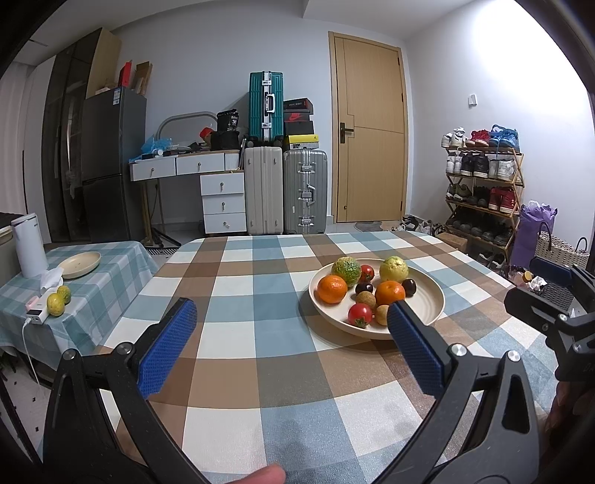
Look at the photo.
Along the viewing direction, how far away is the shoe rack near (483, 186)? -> 1.28 m, roughly.
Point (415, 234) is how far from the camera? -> That's 0.61 m.
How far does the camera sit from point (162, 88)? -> I'd say 1.73 m.
